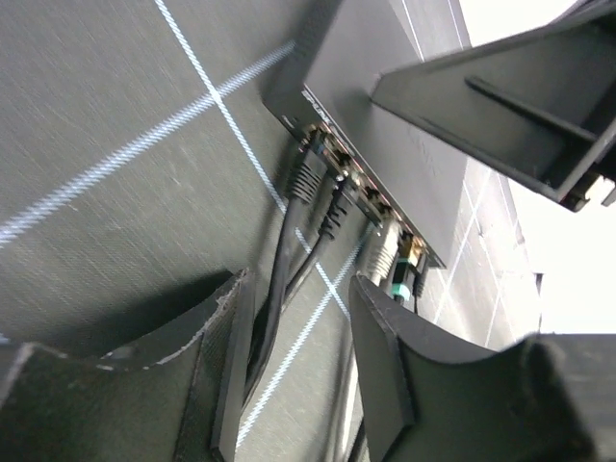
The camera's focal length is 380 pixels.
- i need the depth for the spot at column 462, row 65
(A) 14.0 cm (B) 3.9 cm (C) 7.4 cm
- (A) 14.0 cm
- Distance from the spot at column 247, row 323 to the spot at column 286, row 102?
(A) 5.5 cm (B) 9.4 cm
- (B) 9.4 cm
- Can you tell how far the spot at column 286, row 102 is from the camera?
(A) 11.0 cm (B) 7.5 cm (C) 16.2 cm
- (C) 16.2 cm
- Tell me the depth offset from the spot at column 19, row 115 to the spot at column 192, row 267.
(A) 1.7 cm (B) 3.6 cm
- (B) 3.6 cm
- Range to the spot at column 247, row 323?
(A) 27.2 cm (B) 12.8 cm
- (B) 12.8 cm
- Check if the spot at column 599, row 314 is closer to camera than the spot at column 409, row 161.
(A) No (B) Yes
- (A) No
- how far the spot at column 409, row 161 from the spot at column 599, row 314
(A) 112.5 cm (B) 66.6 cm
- (B) 66.6 cm
